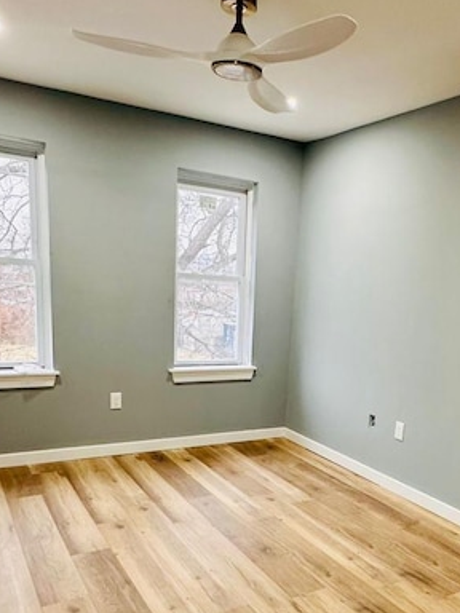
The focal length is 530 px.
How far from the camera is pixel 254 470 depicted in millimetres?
3788

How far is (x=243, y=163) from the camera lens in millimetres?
4460

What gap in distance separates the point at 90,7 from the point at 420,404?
266cm

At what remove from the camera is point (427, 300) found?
3291 mm

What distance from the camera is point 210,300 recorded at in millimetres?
4518

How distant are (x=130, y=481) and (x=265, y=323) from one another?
1780 mm

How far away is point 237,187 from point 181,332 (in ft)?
4.09

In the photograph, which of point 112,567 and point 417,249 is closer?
point 112,567

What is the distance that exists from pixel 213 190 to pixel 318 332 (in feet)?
4.58

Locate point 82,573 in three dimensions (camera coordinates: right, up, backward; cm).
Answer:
(-66, -123, -236)

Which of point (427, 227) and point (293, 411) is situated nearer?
point (427, 227)

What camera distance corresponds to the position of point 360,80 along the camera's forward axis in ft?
10.3

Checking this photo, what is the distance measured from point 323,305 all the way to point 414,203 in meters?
1.16

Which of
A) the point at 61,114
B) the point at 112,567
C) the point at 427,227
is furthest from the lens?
the point at 61,114

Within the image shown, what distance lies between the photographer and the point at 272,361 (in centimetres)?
466

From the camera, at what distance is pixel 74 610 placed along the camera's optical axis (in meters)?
2.08

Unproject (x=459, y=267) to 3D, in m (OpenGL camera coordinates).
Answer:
(1.39, 0.22, -3.09)

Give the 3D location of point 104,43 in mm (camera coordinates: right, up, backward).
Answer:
(-427, 929, -2295)

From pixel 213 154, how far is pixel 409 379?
2.27 metres

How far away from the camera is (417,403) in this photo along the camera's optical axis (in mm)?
3269

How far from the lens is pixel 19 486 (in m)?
3.45

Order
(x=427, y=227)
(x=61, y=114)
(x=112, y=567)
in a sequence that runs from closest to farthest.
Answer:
1. (x=112, y=567)
2. (x=427, y=227)
3. (x=61, y=114)
